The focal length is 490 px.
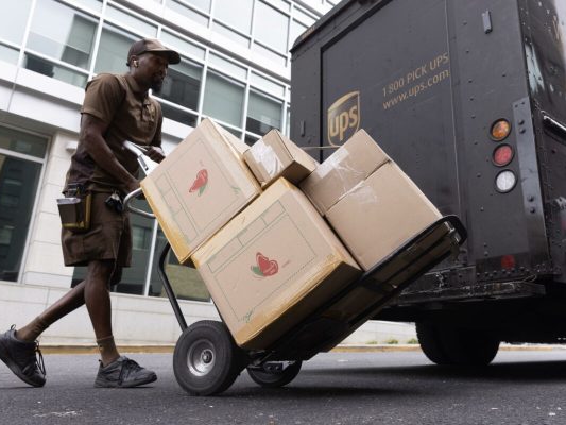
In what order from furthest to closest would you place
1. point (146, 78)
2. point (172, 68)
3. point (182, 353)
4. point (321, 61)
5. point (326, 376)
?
point (172, 68) → point (321, 61) → point (326, 376) → point (146, 78) → point (182, 353)

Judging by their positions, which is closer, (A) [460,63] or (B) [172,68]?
(A) [460,63]

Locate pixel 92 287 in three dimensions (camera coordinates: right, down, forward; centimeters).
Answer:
(-96, 38, 248)

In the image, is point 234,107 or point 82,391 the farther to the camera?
point 234,107

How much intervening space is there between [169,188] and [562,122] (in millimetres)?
2300

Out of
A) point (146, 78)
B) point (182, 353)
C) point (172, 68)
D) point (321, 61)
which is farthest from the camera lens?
point (172, 68)

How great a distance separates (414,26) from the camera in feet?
10.9

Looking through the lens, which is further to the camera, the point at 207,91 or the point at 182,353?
the point at 207,91

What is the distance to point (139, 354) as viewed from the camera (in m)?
7.17

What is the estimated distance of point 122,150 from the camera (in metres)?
2.72

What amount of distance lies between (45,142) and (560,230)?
28.4 feet

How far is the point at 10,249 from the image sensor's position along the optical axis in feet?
27.0

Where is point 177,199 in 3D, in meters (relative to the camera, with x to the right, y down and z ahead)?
(-0.49, -0.06, 2.29)

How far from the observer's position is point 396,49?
3.43 m

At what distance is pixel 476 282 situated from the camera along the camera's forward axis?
267cm

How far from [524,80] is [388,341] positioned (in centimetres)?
1040

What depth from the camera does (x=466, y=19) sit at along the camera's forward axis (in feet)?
9.86

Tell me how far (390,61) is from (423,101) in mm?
479

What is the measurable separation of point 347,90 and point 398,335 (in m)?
10.2

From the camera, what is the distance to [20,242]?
8376 mm

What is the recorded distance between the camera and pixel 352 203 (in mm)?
2055

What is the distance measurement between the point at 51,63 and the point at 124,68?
5.25 feet

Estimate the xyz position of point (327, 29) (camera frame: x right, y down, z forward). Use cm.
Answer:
(38, -156, 413)
